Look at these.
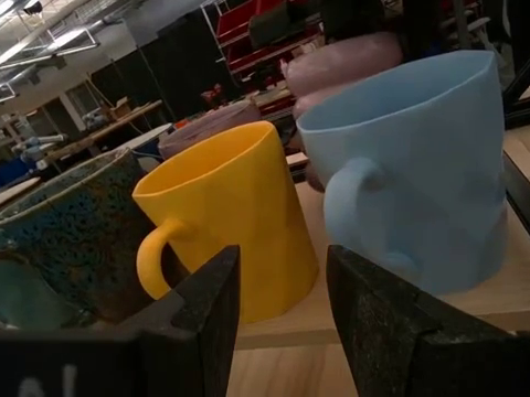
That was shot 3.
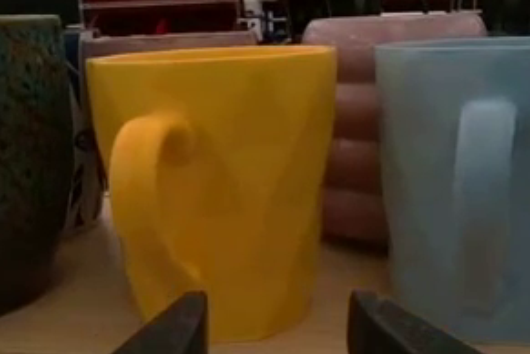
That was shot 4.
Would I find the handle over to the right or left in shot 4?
Right
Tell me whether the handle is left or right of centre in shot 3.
Left
